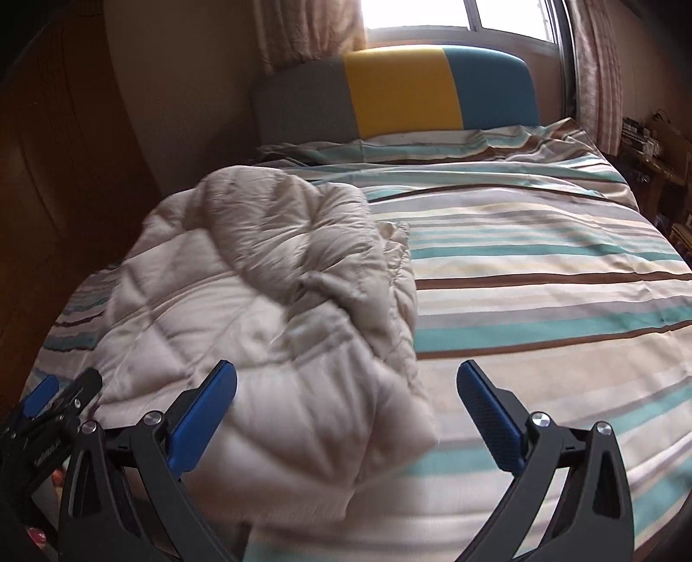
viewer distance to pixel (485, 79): 0.66 meters
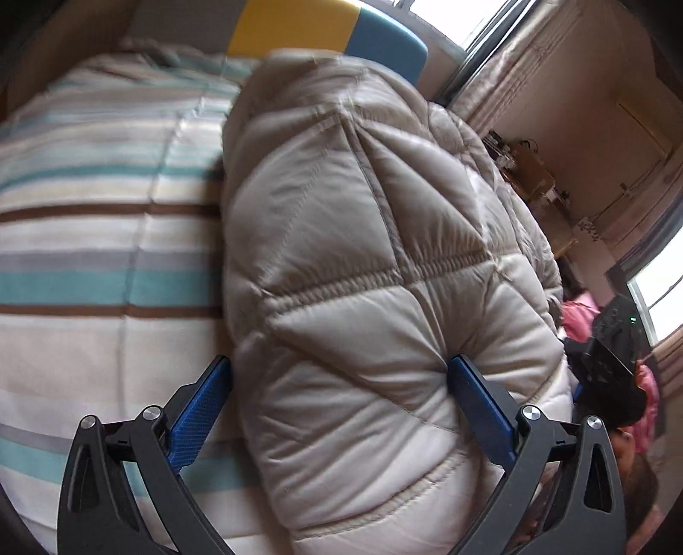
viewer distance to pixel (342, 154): 0.09 meters
